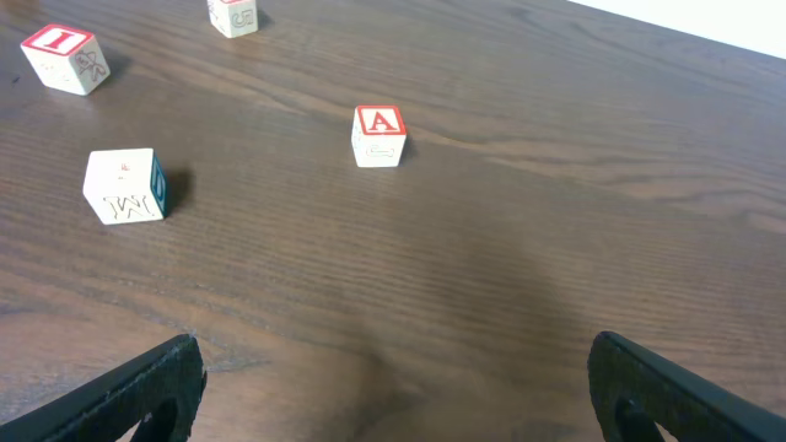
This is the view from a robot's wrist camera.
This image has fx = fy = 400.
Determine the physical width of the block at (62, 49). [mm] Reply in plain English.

Something like 43 millimeters.

